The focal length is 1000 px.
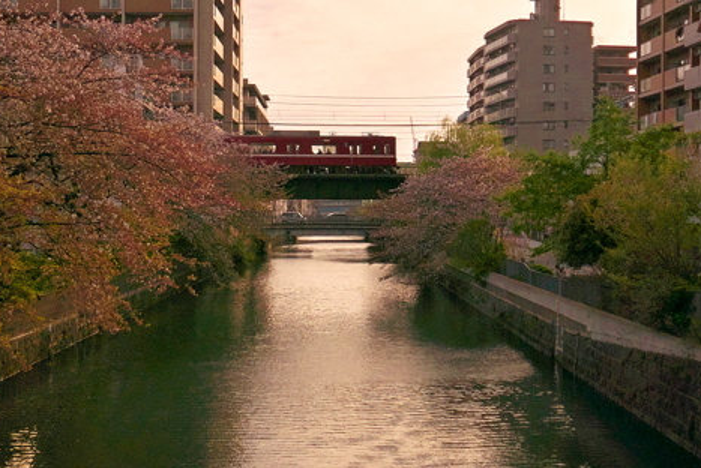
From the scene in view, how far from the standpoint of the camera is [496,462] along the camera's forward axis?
1726 centimetres

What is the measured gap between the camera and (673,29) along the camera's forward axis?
2105 inches

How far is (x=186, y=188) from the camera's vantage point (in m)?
22.4

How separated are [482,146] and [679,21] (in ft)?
41.0

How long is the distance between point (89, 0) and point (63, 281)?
53676mm

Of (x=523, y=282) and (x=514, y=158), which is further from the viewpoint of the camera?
(x=514, y=158)

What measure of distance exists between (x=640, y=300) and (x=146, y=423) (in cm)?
1228

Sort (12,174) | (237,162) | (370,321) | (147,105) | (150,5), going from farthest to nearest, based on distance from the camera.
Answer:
(150,5) > (237,162) > (370,321) > (147,105) > (12,174)

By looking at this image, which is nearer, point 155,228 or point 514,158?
point 155,228

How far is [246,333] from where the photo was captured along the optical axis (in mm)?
33642

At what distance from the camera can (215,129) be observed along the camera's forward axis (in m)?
49.6

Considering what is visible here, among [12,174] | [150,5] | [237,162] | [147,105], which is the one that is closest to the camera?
[12,174]

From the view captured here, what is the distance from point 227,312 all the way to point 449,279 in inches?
652

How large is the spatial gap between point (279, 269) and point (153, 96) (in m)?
45.5

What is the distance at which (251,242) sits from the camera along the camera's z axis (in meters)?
61.9

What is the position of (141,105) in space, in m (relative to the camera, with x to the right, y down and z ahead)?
(-5.47, -3.36, 26.06)

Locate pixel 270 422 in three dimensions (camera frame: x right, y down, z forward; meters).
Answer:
(-1.62, 3.81, 20.28)

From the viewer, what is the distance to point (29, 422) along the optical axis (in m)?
20.3

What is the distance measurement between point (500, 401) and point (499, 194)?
21749mm

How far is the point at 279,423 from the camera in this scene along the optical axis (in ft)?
66.1

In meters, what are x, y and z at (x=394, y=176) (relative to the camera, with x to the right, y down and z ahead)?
(2.59, -3.49, 60.34)

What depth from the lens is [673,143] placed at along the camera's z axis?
36.3 m
